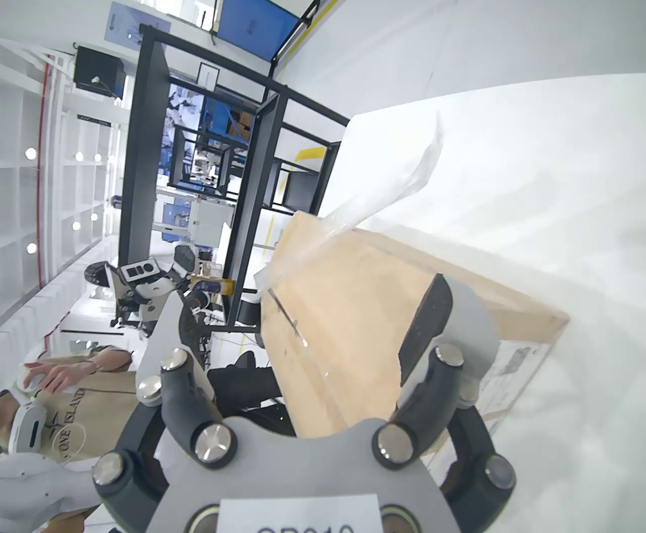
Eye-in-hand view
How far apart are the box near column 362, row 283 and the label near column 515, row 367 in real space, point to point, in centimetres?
13.5
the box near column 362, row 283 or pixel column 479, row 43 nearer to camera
box near column 362, row 283
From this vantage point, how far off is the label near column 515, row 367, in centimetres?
18.2
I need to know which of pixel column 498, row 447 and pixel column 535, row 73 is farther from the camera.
pixel column 535, row 73
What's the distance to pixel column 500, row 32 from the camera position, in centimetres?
85.4
